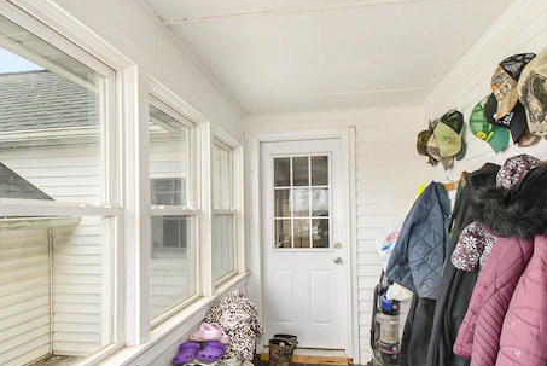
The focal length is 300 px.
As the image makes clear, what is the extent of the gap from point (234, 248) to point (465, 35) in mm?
2385

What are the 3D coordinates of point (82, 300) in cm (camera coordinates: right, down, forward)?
(-77, 48, 120)

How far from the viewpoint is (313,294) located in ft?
9.65

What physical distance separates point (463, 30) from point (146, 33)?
1655 millimetres

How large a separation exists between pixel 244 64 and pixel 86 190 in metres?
1.31

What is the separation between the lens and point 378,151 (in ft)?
9.61

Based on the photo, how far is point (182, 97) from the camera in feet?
6.07

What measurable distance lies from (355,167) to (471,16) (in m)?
1.54

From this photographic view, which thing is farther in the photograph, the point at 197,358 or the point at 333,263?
the point at 333,263

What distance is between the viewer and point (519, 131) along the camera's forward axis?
1.29 metres

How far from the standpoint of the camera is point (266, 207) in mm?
3104

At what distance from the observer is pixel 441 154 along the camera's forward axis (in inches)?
84.2

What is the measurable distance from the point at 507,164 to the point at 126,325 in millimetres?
1710

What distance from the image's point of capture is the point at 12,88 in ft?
3.30

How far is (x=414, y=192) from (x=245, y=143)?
1722 mm

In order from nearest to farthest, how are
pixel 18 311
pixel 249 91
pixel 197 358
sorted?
pixel 18 311 < pixel 197 358 < pixel 249 91

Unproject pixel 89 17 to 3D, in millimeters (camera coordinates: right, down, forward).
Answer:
(-654, -584, 1147)

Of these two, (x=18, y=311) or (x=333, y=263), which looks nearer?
(x=18, y=311)

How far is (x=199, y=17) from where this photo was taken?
5.20 feet

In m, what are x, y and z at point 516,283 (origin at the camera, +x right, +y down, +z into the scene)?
(0.80, 0.33, 0.96)

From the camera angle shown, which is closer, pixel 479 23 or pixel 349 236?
pixel 479 23

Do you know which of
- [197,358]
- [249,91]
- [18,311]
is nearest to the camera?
[18,311]

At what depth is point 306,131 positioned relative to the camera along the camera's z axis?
3.04 meters
